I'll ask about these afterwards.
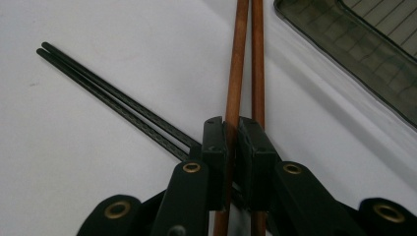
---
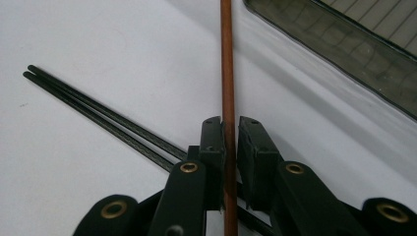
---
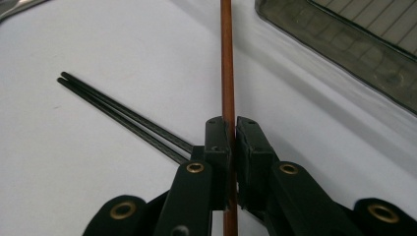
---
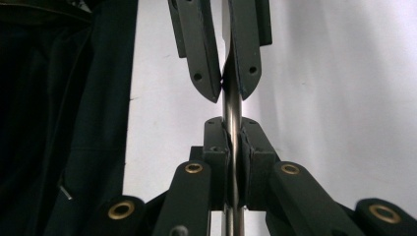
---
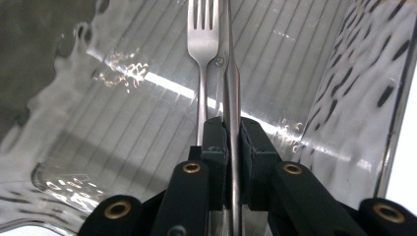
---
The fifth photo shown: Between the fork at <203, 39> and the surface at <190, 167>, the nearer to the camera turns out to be the surface at <190, 167>.
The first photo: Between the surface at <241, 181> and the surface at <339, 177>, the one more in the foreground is the surface at <241, 181>.
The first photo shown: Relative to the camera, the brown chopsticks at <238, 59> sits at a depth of 12.0 cm.
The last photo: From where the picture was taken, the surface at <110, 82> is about 15.0 cm away.
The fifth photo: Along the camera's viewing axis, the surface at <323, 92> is 14.5 cm out.
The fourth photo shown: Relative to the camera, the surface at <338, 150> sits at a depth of 12.7 cm.
